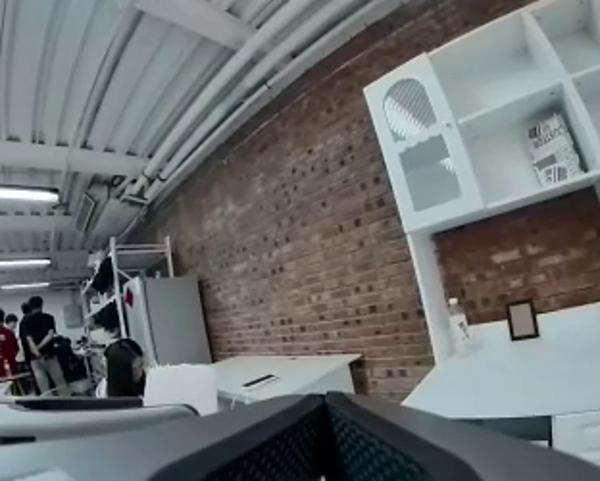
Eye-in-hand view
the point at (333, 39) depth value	1.499 m.
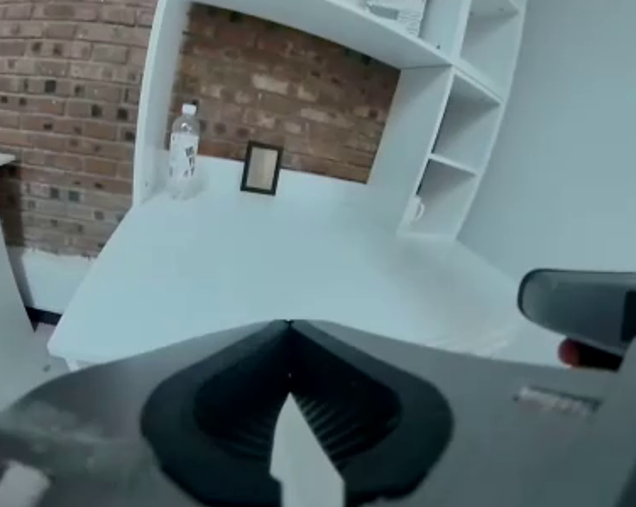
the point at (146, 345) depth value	0.241 m.
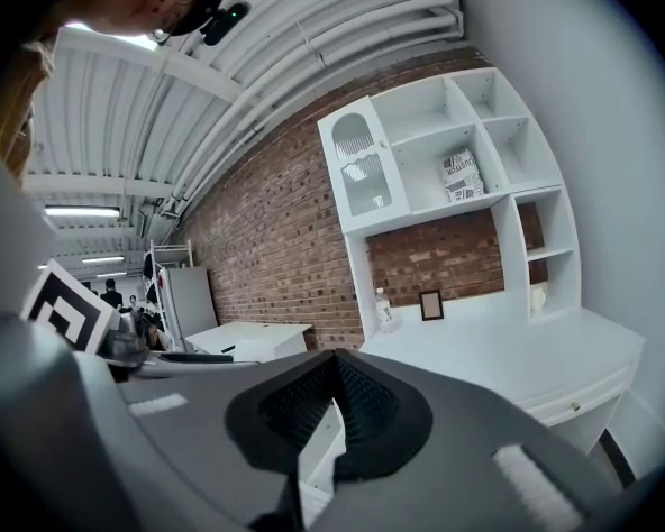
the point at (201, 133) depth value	1.301 m.
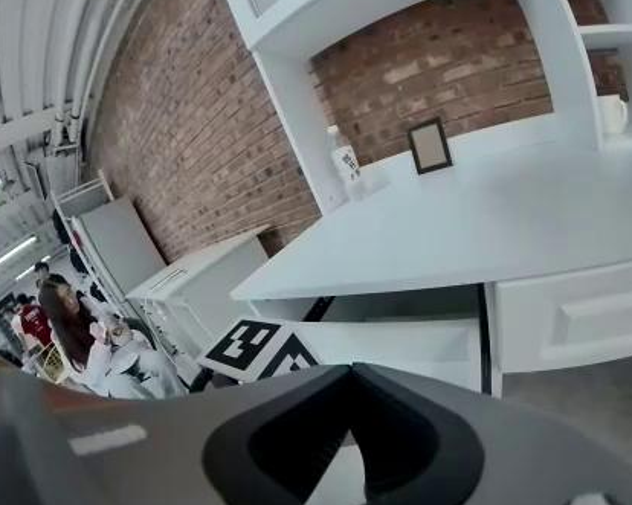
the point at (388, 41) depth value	0.545 m.
